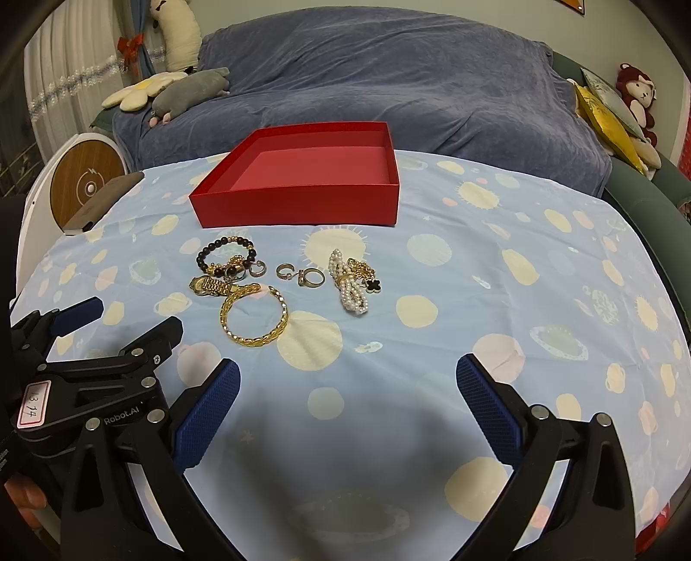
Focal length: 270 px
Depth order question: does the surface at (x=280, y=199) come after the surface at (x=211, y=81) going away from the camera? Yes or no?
no
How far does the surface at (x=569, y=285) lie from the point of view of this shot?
0.220 m
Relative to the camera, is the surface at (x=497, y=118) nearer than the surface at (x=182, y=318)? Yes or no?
no
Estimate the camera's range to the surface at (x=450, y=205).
0.306 m
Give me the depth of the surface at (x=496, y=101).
0.780 m
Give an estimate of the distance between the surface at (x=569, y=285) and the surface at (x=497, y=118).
0.777 m
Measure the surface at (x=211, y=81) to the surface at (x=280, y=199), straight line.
1.254 m
